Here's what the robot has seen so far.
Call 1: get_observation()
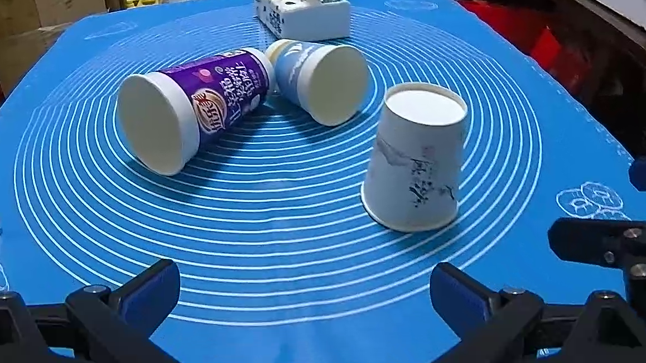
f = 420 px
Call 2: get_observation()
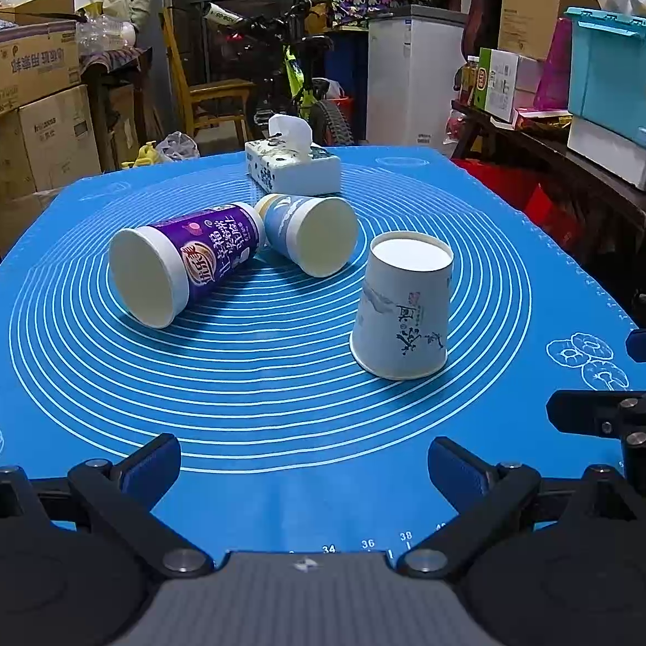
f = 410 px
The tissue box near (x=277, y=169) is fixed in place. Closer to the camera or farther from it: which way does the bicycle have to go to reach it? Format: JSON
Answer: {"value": "closer"}
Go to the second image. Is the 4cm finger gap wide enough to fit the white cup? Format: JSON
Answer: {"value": false}
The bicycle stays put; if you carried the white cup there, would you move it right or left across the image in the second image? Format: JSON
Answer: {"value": "left"}
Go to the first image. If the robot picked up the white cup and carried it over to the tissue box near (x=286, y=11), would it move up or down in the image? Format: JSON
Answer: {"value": "up"}
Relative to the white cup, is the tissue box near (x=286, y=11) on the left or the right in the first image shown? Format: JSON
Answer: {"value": "left"}
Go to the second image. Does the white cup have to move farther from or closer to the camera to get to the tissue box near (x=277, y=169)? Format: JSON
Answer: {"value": "farther"}
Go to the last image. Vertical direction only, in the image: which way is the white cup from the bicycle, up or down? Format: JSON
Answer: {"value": "down"}
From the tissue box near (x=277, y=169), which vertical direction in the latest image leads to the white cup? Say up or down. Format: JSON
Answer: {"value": "down"}
